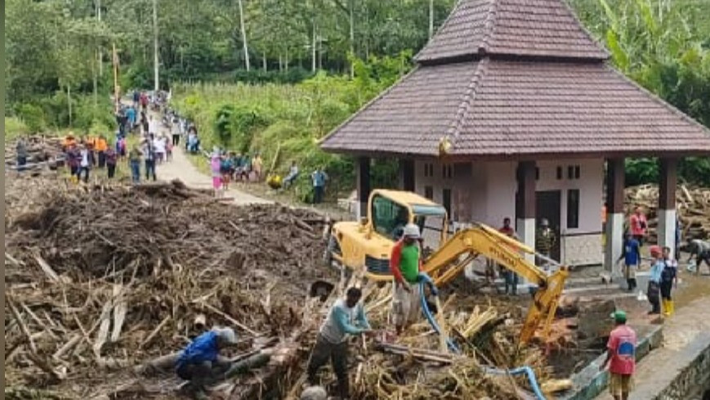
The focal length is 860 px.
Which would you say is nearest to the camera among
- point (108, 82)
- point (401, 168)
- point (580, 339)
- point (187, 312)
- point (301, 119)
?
point (187, 312)

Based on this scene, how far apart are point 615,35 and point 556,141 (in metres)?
17.5

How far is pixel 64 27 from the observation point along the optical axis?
150 ft

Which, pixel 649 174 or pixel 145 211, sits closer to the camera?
pixel 145 211

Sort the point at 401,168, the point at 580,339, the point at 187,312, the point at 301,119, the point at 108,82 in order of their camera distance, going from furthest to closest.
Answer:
the point at 108,82 > the point at 301,119 > the point at 401,168 > the point at 580,339 > the point at 187,312

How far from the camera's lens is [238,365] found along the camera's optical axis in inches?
403

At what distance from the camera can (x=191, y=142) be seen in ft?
135

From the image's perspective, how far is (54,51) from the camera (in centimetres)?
4228

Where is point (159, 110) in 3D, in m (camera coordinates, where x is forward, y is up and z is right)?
(52.56, 5.43, -11.91)

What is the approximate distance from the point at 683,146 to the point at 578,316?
242 inches

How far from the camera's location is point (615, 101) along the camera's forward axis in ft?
67.7

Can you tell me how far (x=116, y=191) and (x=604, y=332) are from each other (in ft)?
43.6

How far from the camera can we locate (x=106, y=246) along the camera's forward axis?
52.8 feet

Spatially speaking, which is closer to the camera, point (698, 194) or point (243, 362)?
point (243, 362)

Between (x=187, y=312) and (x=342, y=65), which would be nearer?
(x=187, y=312)

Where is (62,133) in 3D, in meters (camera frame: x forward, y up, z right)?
(41.00, 3.15, -13.91)

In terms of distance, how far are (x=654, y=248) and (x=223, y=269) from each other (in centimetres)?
887

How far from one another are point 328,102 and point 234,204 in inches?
397

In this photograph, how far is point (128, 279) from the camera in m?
15.2

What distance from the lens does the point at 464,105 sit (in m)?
18.8

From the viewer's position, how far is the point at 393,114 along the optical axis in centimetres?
2138

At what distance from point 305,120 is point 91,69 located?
17776 mm

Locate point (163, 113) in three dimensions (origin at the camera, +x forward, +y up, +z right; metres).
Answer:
(50.84, 5.11, -11.28)
